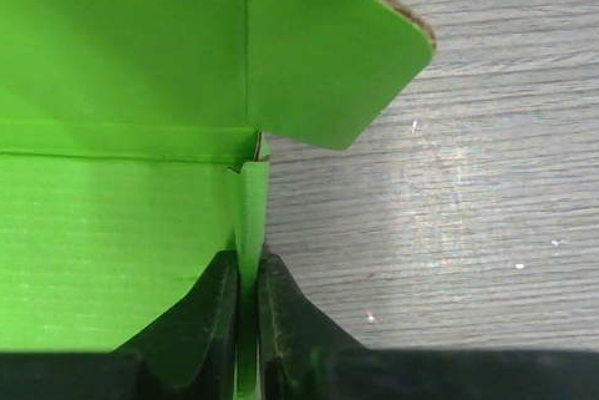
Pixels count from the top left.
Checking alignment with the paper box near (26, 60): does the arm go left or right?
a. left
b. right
a.

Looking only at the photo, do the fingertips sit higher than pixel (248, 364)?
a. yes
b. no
a.

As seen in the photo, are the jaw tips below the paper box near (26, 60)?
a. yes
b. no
a.

